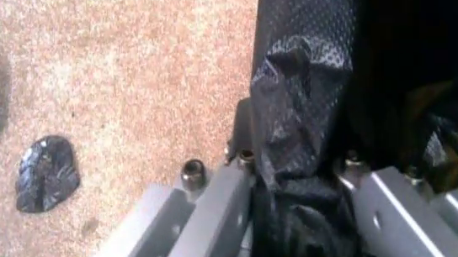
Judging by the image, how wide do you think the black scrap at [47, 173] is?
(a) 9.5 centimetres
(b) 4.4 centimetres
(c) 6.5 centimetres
c
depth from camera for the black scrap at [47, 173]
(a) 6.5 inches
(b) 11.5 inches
b
